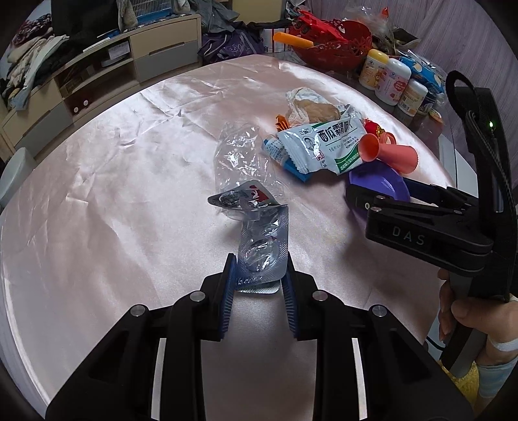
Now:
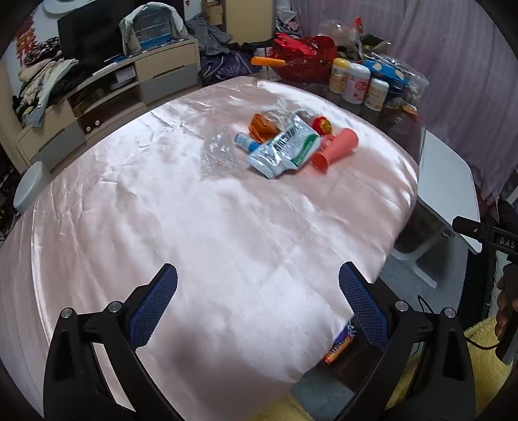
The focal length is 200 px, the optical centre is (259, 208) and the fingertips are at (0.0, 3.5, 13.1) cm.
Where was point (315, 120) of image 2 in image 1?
[367, 122]
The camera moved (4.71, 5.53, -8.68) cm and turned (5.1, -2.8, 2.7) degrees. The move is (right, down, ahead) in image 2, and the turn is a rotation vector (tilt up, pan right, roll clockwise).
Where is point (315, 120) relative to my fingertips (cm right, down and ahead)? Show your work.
In image 1: (367, 122)
Lens distortion: too large to triangulate
Estimated depth ≈ 29.6 cm
Right of the camera ≈ 9.1 cm
Down from the camera ≈ -14.5 cm
Offset = (right, down, depth) − fingertips = (9.1, -14.5, 29.6) − (0.0, 3.5, 13.1) = (9.1, -18.0, 16.5) cm
Between the fingers? no
